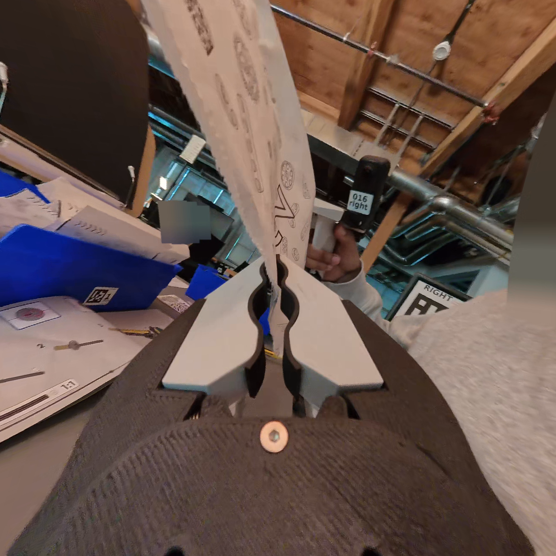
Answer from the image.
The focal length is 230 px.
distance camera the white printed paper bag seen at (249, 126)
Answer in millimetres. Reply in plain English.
Maybe 88 millimeters.

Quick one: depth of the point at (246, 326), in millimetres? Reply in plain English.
About 83 millimeters from the camera.

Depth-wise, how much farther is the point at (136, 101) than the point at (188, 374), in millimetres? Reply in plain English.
About 442 millimeters.

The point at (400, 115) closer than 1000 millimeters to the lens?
no

